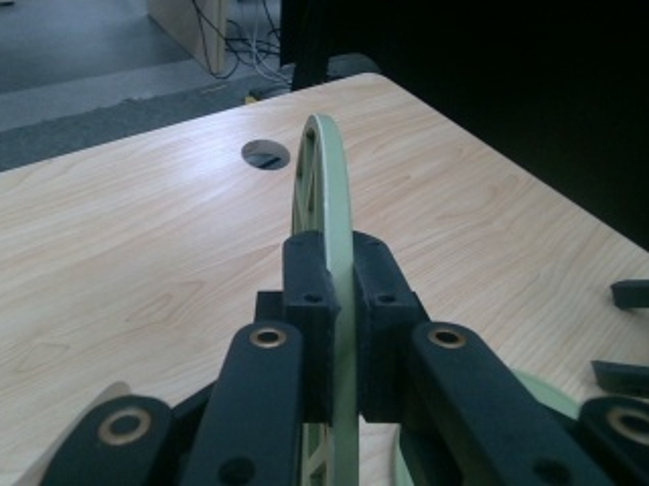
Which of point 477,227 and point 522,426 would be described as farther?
point 477,227

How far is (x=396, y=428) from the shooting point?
0.927ft

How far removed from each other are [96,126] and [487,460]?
150.2cm

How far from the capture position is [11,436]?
0.748ft

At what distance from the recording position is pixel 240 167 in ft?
1.376

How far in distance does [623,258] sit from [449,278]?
195mm

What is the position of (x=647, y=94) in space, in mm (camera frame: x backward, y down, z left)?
(-745, -238, -512)

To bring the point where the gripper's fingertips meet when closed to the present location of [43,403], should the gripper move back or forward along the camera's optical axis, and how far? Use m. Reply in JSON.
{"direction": "forward", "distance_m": 0.128}

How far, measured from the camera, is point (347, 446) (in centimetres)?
7.9

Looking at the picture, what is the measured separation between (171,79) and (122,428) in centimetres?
171.0

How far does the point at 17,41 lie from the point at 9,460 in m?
1.854

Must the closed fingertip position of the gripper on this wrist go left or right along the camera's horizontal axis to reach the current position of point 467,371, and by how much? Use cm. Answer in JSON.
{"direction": "right", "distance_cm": 2.1}

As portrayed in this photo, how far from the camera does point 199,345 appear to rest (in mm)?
289

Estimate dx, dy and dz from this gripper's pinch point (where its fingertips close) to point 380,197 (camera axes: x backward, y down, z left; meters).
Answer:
(-0.318, -0.052, -0.053)

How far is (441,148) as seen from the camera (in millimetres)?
512

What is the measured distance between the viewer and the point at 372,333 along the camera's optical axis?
0.080 metres

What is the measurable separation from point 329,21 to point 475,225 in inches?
47.65

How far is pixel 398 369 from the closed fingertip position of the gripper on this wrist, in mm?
38

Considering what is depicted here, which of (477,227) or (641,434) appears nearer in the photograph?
(641,434)

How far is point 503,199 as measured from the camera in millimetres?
471

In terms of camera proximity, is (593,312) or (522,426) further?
(593,312)

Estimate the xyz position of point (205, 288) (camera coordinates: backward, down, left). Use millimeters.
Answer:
(-320, 34, 88)

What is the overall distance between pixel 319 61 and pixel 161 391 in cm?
141.6

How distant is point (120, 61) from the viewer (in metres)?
1.575

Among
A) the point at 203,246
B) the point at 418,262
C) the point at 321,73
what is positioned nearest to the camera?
the point at 203,246

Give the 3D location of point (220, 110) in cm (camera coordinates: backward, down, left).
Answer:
(-149.0, -45.7, 36.2)

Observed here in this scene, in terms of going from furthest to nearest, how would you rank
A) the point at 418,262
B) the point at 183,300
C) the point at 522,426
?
the point at 418,262 → the point at 183,300 → the point at 522,426
